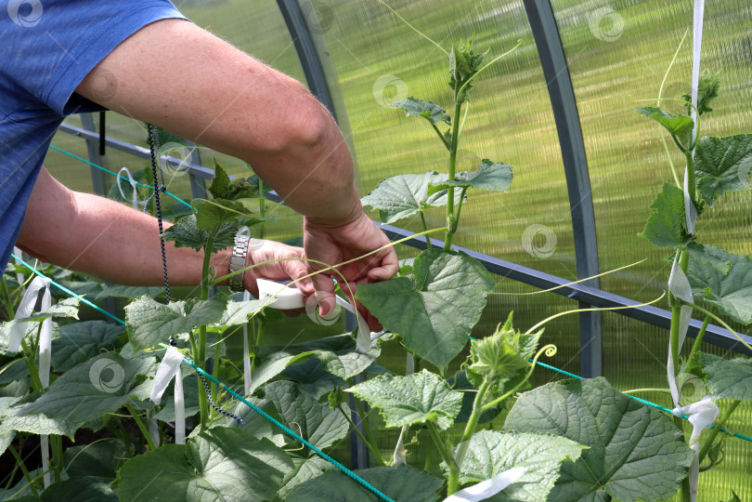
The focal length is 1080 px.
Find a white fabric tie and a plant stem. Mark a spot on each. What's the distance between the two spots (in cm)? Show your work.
White fabric tie: pixel (246, 353), depth ≈ 111.2 cm
Plant stem: pixel (201, 327), depth ≈ 101.9 cm
Difference in the image plane ≈ 4.5 cm
Depth difference = 111.2 − 101.9 = 9.3 cm
Total distance = √(difference in the image plane² + depth difference²) = √(4.5² + 9.3²) = 10.3 cm
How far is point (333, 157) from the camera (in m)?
0.96
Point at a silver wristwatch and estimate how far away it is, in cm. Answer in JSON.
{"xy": [239, 259], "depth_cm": 120.0}
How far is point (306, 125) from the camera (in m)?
0.93
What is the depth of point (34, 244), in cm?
123.9
